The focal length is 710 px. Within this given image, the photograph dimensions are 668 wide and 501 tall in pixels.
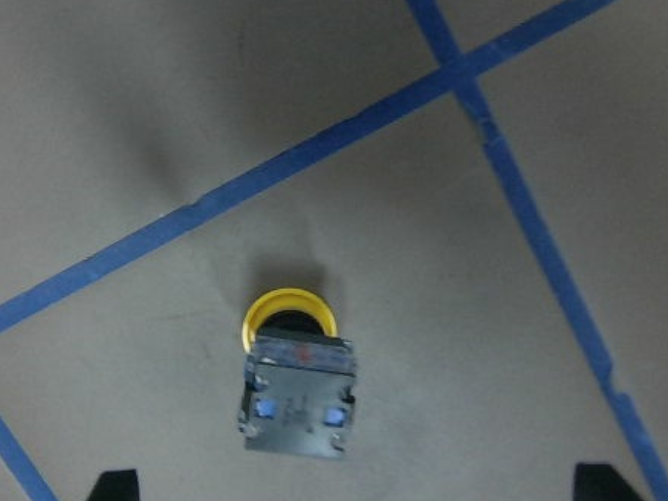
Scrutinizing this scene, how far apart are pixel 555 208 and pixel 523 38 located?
0.206ft

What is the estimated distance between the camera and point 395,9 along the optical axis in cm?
24.3

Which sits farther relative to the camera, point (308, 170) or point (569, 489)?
point (569, 489)

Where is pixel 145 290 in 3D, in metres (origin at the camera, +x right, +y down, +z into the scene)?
(-0.069, 0.015, 0.257)

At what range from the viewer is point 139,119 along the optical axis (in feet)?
0.800

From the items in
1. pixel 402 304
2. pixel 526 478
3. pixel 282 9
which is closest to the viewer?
pixel 282 9

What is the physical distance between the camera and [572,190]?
0.264 metres

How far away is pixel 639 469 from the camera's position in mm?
292

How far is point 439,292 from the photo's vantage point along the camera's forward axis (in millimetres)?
268

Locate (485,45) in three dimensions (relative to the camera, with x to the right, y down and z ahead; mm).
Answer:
(53, -72, 249)

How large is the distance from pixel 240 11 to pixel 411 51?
0.200 ft

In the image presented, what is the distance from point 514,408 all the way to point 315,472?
3.19 inches

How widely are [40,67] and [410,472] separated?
0.204 metres

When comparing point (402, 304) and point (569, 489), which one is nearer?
point (402, 304)

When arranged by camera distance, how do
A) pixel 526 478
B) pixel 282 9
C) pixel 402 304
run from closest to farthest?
pixel 282 9, pixel 402 304, pixel 526 478

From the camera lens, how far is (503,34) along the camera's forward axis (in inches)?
9.78

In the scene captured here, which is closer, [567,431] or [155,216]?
[155,216]

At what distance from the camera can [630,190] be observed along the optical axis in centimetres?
26.6

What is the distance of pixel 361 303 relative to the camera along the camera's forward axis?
26.5 cm

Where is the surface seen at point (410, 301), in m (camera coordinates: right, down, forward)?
(0.028, 0.019, 0.267)

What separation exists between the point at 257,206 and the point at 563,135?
114 millimetres

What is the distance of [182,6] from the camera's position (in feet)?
0.776

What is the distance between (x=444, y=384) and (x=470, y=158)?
0.087m
